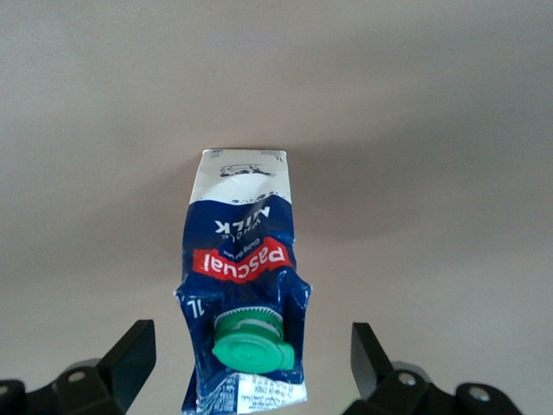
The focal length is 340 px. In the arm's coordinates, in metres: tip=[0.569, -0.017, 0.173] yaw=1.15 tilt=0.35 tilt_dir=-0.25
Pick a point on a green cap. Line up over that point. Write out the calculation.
Green cap: at (251, 343)
Where the gripper would land: (256, 330)
Offset right in the picture ≈ -0.002 m
Offset up in the picture ≈ 0.016 m (measured parallel to the ground, though from here the point appears below the landing spot)
Picture right, in the arm's axes = (cos(yaw), sin(yaw)) = (cos(1.15), sin(1.15)) = (0.408, 0.913)
Picture up, in the arm's axes = (-sin(yaw), cos(yaw)) = (-0.913, 0.408)
Move = offset right × picture right + offset up × picture up = -0.002 × (0.408, 0.913) + 0.016 × (-0.913, 0.408) = (-0.015, 0.005) m
Goal = tip + move = (0.569, -0.017) + (-0.015, 0.005) = (0.554, -0.012) m
Distance to move = √((-0.015)² + 0.005²) = 0.016 m
Already lined up (within 0.02 m)? 0.016 < 0.02, so yes
